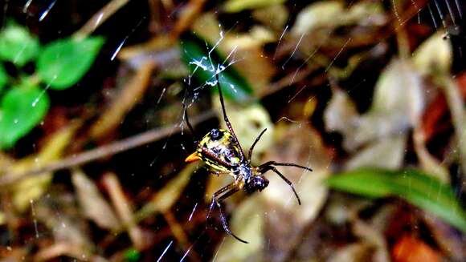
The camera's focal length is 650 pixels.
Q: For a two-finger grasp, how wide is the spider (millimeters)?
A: 13
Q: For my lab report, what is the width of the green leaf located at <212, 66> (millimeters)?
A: 6
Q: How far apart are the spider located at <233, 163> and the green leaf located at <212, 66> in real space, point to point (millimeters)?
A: 20
